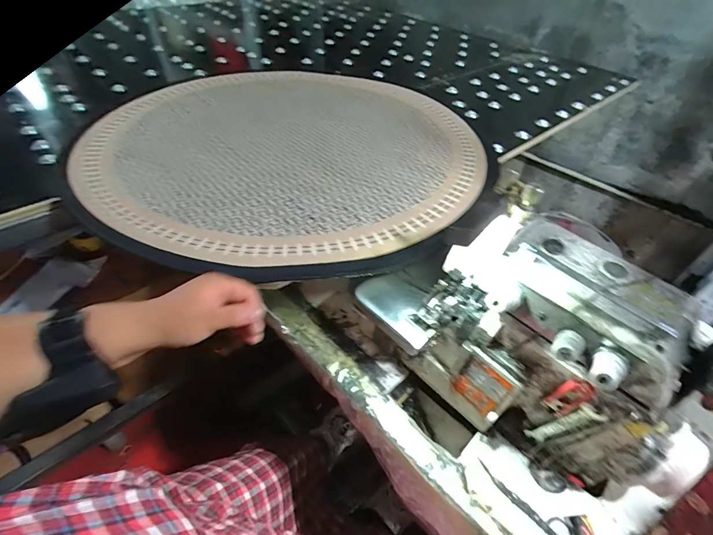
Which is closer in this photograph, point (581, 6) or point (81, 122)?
point (81, 122)

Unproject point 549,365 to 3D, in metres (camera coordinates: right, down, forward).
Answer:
(0.192, 0.098, 0.362)

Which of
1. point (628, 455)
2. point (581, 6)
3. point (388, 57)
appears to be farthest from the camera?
point (581, 6)

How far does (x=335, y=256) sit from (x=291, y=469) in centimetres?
43.8

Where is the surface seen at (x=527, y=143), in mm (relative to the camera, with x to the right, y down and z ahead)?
(354, -257, 750)

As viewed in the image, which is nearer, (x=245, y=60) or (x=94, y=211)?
(x=94, y=211)

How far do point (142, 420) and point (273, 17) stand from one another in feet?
4.497

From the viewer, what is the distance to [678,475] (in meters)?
0.346

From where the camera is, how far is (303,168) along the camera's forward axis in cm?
60.5

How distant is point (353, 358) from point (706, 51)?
1.505m

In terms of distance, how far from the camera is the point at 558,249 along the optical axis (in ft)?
1.246

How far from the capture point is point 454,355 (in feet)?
1.409

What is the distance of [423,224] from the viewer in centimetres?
52.7

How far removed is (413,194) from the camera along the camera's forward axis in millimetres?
571

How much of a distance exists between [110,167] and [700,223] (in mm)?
1927

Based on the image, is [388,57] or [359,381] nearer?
[359,381]

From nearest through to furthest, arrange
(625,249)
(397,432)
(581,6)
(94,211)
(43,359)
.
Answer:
(43,359), (397,432), (94,211), (581,6), (625,249)

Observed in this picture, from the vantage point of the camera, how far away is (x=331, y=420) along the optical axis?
101.9cm

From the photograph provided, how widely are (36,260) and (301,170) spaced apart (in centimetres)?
71.2

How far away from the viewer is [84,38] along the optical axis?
100.4 cm

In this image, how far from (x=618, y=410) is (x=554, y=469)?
13.8 cm

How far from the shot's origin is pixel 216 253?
0.455 m

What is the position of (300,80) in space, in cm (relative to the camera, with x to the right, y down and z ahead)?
(-13.6, -44.8, 87.2)
